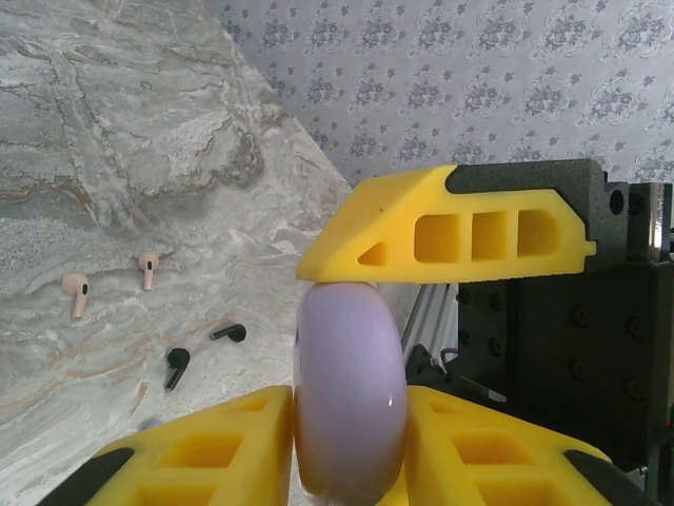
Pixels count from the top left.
### If I'm looking through this camera, how far away is point column 619, row 358, in m? Roughly is fine. Answer in a sentence.
It's 0.11 meters away.

### Camera distance of point column 312, row 71, in m? Roughly is fine. Answer in a sentence.
It's roughly 0.68 meters from the lens.

### In this picture, how far from the camera is point column 33, row 216, in m? Roughly is fine. Answer in a sentence.
The camera is 0.30 meters from point column 33, row 216.

### Could you estimate how far point column 501, row 316 is from the camera, in m? Roughly is fine. Tell me briefly.
Close to 0.14 meters.

### Is the distance from the camera to point column 582, row 235 smaller than the distance from the camera to point column 189, row 325?
yes

### Estimate the true distance between point column 619, row 358 and point column 501, row 316. Give it in m. Roughly is fine. Tell me briefly.
approx 0.04 meters

